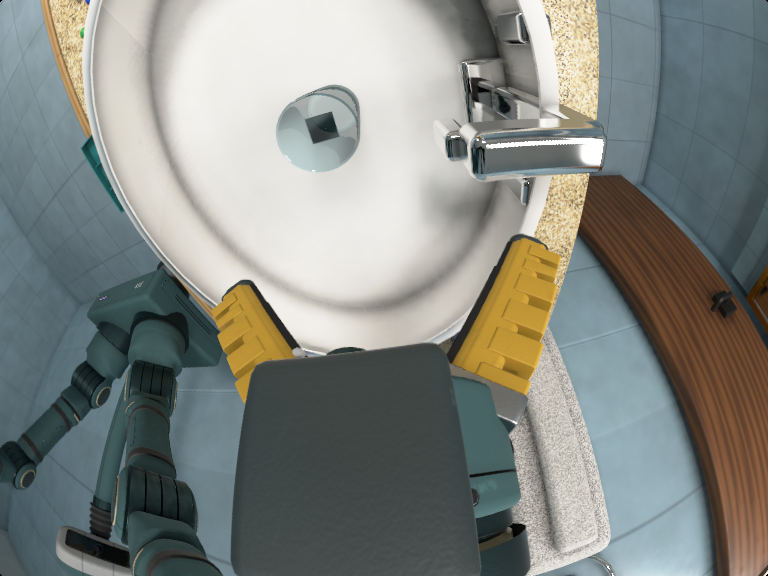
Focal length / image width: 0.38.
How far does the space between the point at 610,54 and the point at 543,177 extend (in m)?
1.455

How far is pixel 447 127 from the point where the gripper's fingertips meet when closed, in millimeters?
132

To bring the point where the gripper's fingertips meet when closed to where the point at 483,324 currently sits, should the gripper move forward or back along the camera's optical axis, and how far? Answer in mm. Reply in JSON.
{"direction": "back", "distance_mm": 45}

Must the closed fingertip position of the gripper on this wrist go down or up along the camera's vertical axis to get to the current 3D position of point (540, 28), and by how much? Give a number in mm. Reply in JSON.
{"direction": "up", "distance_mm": 201}

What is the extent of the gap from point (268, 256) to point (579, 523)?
803 millimetres

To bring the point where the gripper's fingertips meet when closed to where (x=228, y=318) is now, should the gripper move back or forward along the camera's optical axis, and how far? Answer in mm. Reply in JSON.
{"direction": "back", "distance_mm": 24}

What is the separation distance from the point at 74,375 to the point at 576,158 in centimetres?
107.8

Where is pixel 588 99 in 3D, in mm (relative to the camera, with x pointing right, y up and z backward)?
(291, 268, -275)

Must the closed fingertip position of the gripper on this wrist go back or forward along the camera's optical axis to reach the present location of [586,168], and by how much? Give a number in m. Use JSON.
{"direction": "forward", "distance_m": 0.026}

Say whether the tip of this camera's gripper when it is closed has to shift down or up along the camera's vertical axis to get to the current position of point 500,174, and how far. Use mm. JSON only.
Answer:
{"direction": "up", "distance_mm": 69}

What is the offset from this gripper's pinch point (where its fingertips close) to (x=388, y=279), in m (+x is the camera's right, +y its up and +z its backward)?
(0.009, 0.011, -0.374)

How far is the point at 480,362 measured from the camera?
0.251 feet

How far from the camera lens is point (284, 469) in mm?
30

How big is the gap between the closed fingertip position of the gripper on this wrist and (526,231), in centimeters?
22.8

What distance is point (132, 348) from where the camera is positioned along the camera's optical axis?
0.450 meters

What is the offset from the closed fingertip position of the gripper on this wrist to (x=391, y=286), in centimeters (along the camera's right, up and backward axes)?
(1.5, -0.1, -38.7)

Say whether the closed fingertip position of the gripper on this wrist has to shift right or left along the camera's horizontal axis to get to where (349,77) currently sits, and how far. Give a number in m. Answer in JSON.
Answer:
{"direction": "left", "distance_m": 0.038}

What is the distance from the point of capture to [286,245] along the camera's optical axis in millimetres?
441

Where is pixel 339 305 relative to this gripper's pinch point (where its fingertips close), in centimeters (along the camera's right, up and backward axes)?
(-8.4, -3.7, -41.9)

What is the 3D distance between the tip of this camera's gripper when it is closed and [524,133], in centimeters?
12.8
